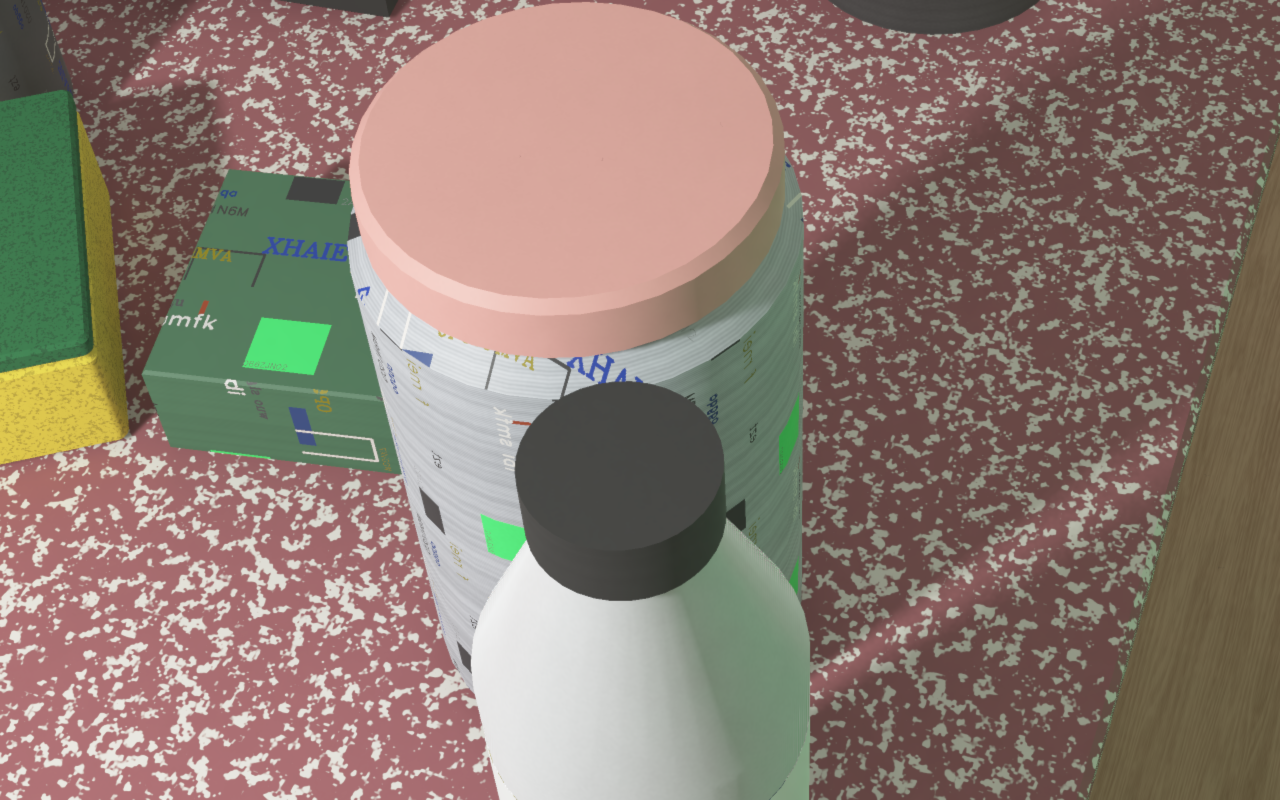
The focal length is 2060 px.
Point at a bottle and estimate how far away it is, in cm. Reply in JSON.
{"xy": [638, 619], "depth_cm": 30.1}
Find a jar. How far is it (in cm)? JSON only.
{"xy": [575, 267], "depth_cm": 34.1}
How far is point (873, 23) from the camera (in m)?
0.595
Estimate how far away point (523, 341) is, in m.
0.344
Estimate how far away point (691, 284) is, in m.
0.342
